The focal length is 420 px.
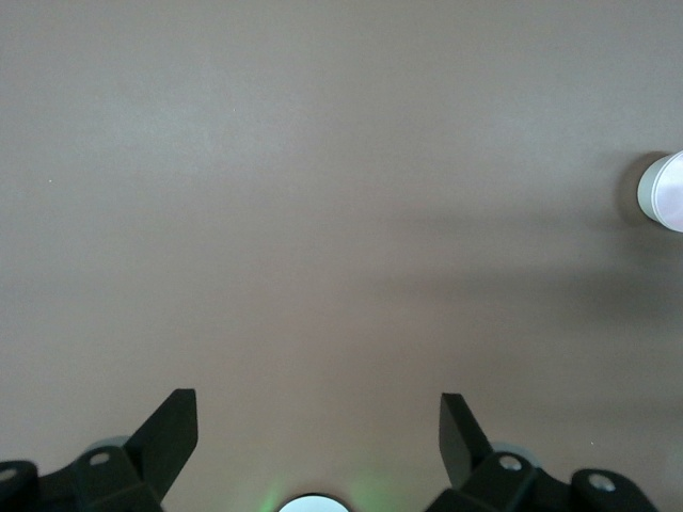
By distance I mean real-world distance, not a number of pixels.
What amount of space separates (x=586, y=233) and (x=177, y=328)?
0.638 metres

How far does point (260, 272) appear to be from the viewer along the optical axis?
2.034 ft

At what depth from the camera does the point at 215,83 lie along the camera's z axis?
56.7cm

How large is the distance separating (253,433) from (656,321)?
669 mm

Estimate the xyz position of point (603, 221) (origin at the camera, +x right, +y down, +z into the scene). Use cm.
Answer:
(38.9, -5.9, 61.7)

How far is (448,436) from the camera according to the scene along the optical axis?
138 mm

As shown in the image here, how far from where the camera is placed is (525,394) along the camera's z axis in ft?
2.188

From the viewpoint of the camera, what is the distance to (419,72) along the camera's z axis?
1.871 ft

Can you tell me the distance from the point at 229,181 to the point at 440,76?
0.331m

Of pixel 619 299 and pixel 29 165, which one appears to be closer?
pixel 29 165

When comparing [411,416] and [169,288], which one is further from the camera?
[411,416]

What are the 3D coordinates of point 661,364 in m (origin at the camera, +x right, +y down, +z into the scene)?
(0.510, 0.167, 0.661)

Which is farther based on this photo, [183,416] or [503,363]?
[503,363]

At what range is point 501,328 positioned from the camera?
645 millimetres

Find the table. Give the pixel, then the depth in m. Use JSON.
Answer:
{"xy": [319, 405], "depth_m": 0.664}

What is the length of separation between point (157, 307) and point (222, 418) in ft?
0.680

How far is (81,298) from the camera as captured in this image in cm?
62.1

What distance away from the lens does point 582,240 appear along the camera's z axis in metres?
0.622
